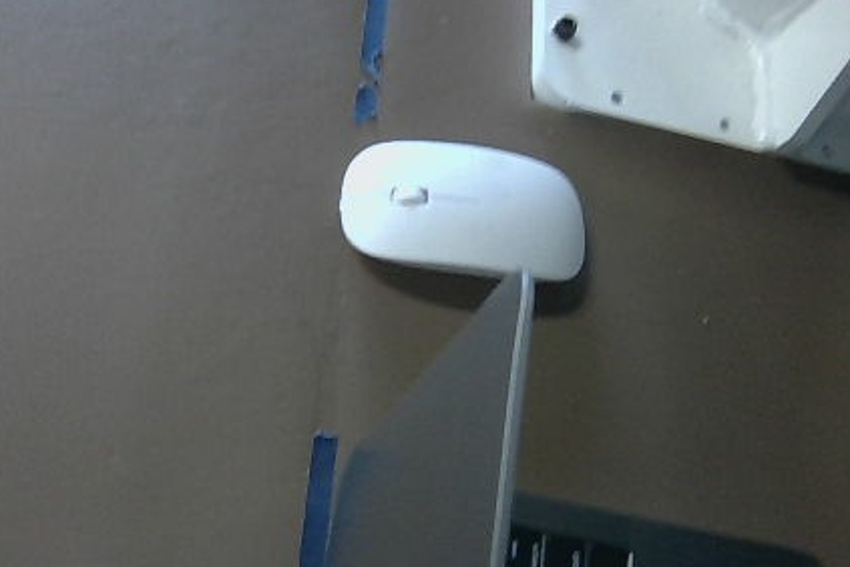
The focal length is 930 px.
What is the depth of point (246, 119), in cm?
40.8
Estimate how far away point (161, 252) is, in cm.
37.8
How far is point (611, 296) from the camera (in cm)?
42.6
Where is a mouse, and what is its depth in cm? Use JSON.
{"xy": [459, 208], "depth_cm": 39.4}
